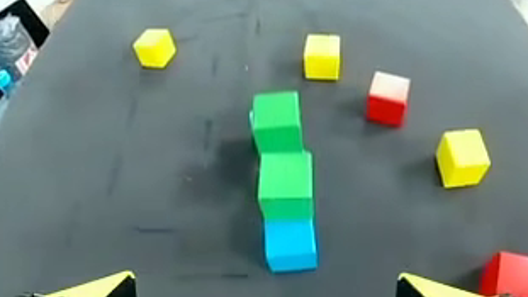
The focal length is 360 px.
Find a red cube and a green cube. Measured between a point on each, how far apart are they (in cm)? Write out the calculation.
Red cube: pixel (389, 90), depth ≈ 26.3 cm
Green cube: pixel (284, 170), depth ≈ 20.2 cm
Offset across the image ≈ 10.3 cm
Depth offset = 26.3 − 20.2 = 6.1 cm
Distance = √(offset across the image² + depth offset²) = √(10.3² + 6.1²) = 12.0 cm
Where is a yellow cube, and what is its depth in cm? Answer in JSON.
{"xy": [460, 153], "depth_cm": 22.2}
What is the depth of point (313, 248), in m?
0.202
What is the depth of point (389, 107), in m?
0.265
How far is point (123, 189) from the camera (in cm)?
28.4
